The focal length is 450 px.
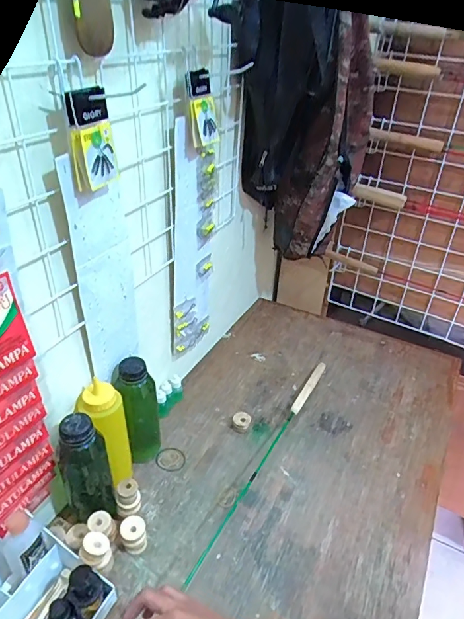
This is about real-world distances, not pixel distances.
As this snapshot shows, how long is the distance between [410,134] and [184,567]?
84.4 cm

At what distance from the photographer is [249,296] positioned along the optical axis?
109.9 cm

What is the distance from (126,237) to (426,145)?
2.048 feet

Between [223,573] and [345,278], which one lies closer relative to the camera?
[223,573]

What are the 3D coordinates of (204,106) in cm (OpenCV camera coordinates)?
(-3.8, -28.0, 61.8)

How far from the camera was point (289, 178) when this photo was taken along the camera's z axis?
2.831ft

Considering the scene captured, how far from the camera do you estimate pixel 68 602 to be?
20.35 inches

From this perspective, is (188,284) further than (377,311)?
No

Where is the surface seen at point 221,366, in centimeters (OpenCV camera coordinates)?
(-2.3, 11.9, 94.3)

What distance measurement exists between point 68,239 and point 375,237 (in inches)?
29.00

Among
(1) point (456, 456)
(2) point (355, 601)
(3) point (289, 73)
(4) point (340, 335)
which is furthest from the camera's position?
(1) point (456, 456)

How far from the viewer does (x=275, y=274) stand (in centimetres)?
112.6

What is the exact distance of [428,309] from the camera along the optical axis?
105.4cm

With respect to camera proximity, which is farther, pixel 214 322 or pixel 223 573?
pixel 214 322

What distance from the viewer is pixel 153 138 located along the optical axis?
1.958 ft

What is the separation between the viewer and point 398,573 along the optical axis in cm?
61.9

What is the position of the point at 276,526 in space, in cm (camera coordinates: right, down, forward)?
(6.6, 32.1, 66.5)

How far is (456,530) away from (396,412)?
81.2 centimetres

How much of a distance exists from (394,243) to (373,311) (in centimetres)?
20.0

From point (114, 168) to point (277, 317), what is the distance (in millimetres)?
661

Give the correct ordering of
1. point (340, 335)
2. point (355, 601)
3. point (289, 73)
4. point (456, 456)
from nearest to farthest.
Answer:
1. point (355, 601)
2. point (289, 73)
3. point (340, 335)
4. point (456, 456)

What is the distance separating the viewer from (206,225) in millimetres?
753

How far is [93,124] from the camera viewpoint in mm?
461
